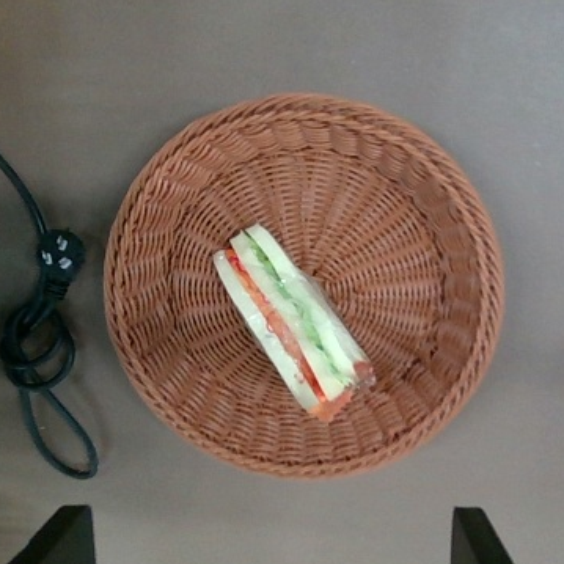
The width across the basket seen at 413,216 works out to 29 cm.
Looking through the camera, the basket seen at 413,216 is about 47 cm away.
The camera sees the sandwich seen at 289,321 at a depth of 41 cm.
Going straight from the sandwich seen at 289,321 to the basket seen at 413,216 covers 13 cm.
